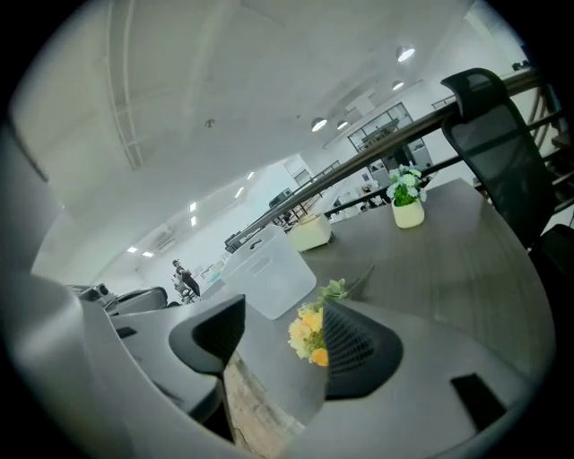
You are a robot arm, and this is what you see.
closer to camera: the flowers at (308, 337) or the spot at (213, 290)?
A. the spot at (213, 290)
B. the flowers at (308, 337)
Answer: B
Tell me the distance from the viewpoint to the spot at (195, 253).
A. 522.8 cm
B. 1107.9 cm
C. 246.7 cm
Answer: A
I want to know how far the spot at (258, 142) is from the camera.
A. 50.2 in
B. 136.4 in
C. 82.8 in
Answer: B
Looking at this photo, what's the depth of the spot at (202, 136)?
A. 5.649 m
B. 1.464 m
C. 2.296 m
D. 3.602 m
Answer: C
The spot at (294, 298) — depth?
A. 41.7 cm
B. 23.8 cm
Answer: A
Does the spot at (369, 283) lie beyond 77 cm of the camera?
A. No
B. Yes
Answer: A
